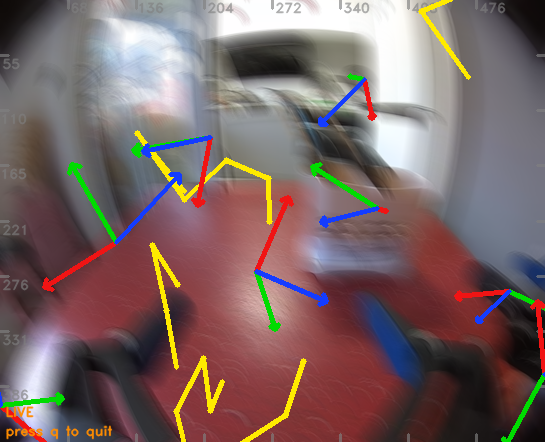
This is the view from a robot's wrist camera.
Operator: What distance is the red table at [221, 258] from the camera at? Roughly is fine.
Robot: 309 mm
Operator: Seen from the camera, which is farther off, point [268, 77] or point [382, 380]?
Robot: point [268, 77]
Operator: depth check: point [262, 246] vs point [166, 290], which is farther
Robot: point [262, 246]
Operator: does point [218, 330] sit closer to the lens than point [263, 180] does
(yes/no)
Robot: yes
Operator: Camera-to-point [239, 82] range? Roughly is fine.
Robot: 1977 mm
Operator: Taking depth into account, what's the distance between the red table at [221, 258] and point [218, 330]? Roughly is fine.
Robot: 125 mm
